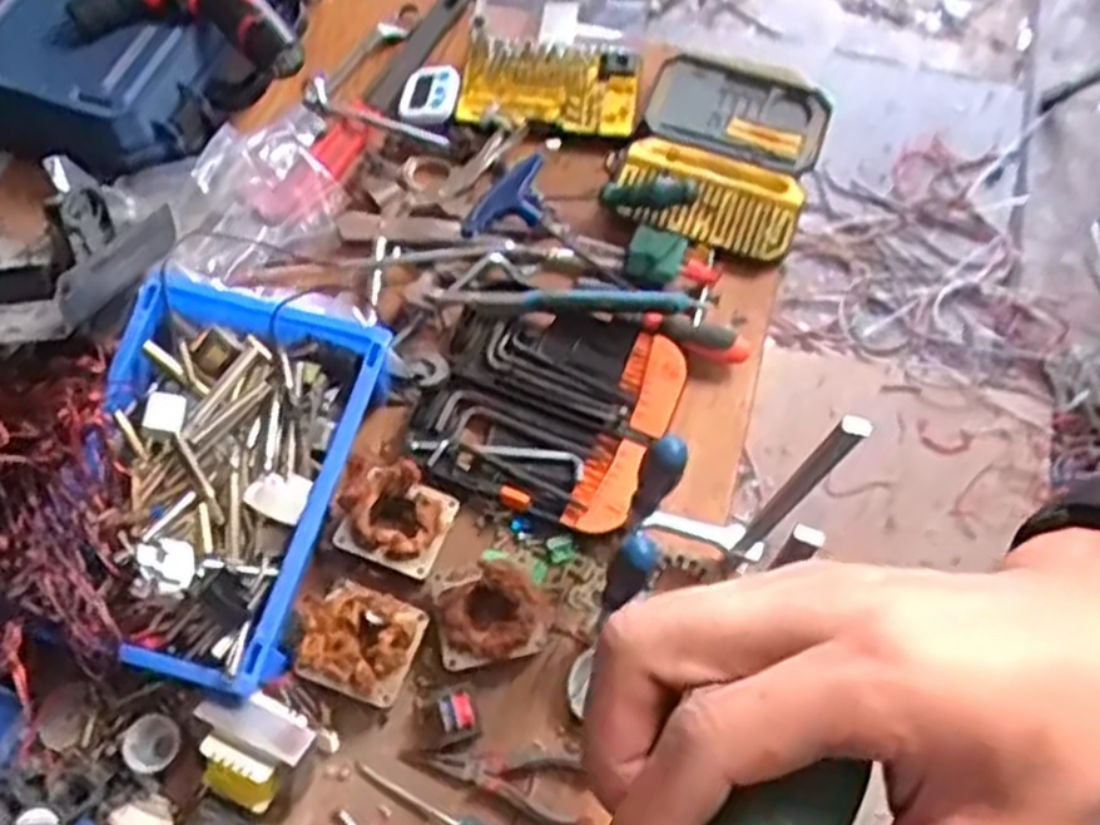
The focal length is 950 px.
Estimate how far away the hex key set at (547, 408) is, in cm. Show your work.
Edge pixels: (450, 338), (670, 424)
Real span ≈ 21.7 cm
Span in the image = √((670 − 450)² + (424 − 338)²) = 236 px
Distance = focal length × real span ÷ span in the image = 950 × 21.7 ÷ 236 = 87.4 cm
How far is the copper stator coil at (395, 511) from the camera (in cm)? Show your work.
Edge pixels: (340, 490), (448, 532)
Real span ≈ 9.7 cm
Span in the image = √((448 − 340)² + (532 − 490)²) = 116 px
Distance = focal length × real span ÷ span in the image = 950 × 9.7 ÷ 116 = 79.4 cm
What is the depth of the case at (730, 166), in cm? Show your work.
Edge pixels: (752, 63), (694, 241)
Real span ≈ 19.7 cm
Span in the image = √((752 − 694)² + (241 − 63)²) = 187 px
Distance = focal length × real span ÷ span in the image = 950 × 19.7 ÷ 187 = 100.1 cm
